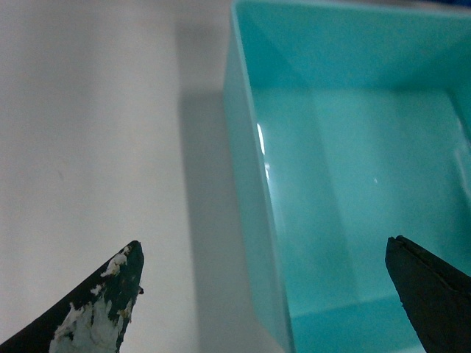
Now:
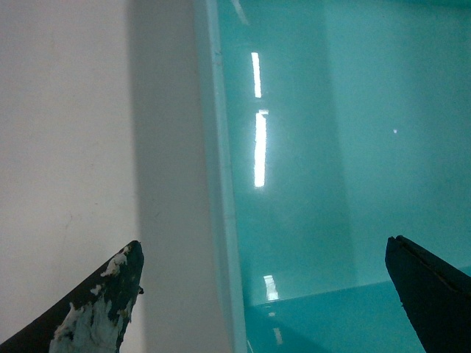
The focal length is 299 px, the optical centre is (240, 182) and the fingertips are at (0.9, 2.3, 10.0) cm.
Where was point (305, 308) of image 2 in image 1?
[320, 321]
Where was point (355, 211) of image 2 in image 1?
[351, 241]
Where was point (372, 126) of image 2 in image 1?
[357, 177]
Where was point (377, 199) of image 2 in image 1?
[366, 232]
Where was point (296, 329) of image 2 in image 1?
[313, 337]
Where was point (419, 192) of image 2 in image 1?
[398, 225]
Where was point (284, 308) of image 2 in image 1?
[302, 322]
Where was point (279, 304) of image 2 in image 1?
[299, 318]
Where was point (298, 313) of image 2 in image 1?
[313, 325]
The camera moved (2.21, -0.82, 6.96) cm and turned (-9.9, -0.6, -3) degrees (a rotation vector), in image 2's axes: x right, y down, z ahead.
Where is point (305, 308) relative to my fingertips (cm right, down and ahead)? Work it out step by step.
Same point in image 1: (320, 321)
Lens distortion: small
Corrected for the turn = (320, 321) rotated by (9.9, 0.6, 3) degrees = (313, 266)
Disparity in y = 266 - 308 = -42 px
Pixels from centre = 266 - 182 = 84 px
Depth = (focal length * move down - pixels from centre * move ahead) / disparity = (299 * (-0.82) - 84 * 6.96) / (-42) = (-245.18 - 584.64) / (-42) = -829.82 / (-42) = 19.8 cm
Right of the camera = (x - centre x) * depth / focal length = (305 - 240) * 19.8 / 299 = 4.3 cm
Down from the camera = (y - centre y) * depth / focal length = (308 - 182) * 19.8 / 299 = 8.3 cm
From the fingertips = (right, down, depth) - fingertips = (4.3, 8.3, 19.8) - (0.9, 2.3, 10.0) = (3.4, 6.0, 9.8) cm
Between the fingers? no
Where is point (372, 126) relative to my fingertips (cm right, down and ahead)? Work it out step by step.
Same point in image 1: (357, 177)
Lens distortion: small
Corrected for the turn = (357, 177) rotated by (9.9, 0.6, 3) degrees = (364, 131)
Disparity in x = 364 - 372 = -8 px, too small to triangulate
Depth by eye ~ 22.5 cm
Right of the camera = (x - centre x) * depth / focal length = (372 - 240) * 22.5 / 299 = 9.9 cm
Down from the camera = (y - centre y) * depth / focal length = (126 - 182) * 22.5 / 299 = -4.2 cm
From the fingertips = (right, down, depth) - fingertips = (9.9, -4.2, 22.5) - (0.9, 2.3, 10.0) = (9.0, -6.5, 12.5) cm
Between the fingers? no
